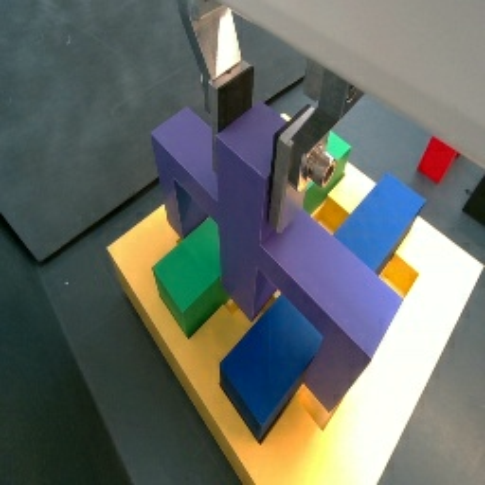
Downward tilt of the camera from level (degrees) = 51
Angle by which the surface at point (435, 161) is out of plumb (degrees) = 4
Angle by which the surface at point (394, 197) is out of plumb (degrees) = 89
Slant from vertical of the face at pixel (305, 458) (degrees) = 89
